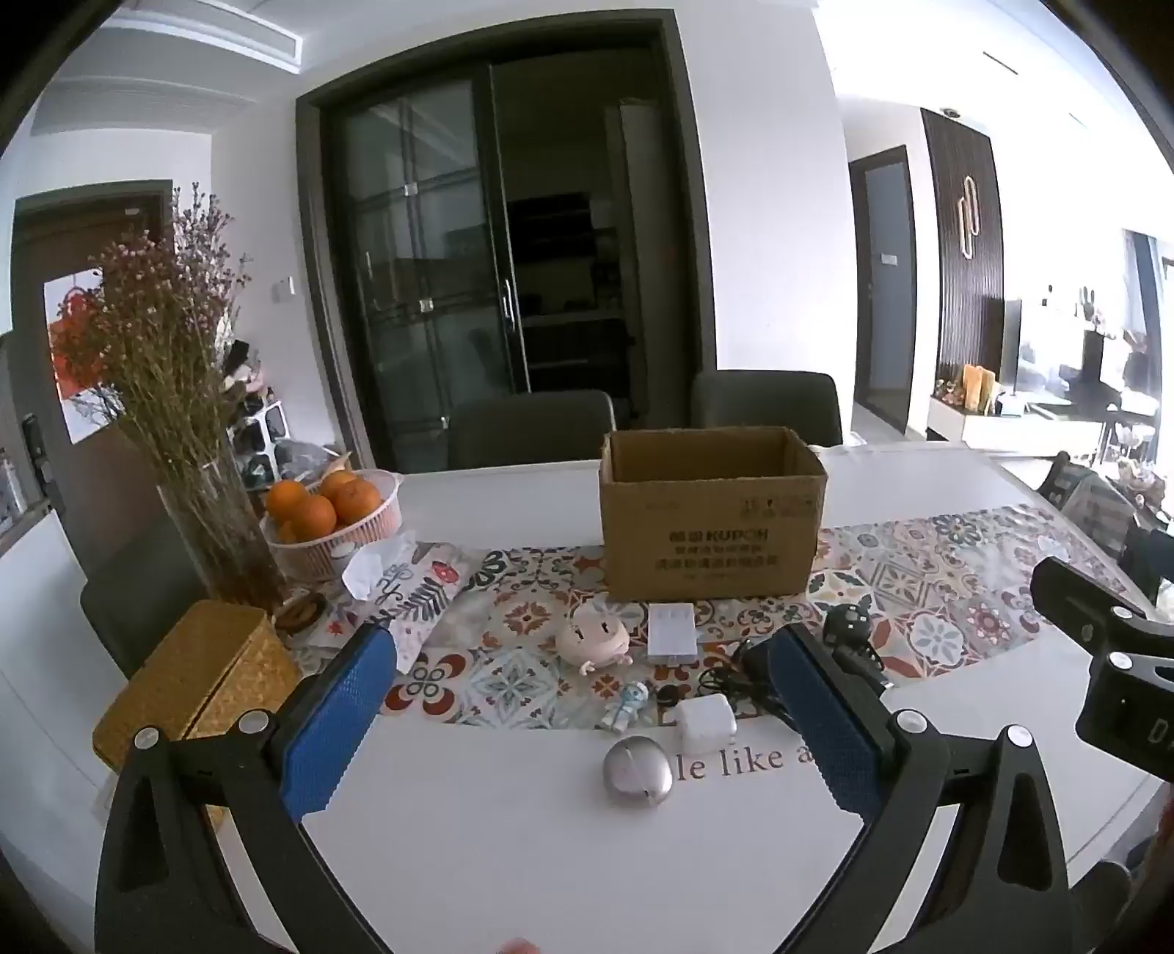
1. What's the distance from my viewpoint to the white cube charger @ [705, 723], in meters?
That's 0.320 m.
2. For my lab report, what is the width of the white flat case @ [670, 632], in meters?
My estimate is 0.051 m.
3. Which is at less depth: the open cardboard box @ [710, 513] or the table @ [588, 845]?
The table, it seems.
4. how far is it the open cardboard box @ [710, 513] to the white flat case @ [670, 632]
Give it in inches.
Around 4.9 in, point to point.
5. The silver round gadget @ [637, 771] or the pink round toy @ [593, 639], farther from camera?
The pink round toy is the farther one.
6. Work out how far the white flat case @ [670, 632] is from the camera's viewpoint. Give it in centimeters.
That's 43.5 cm.
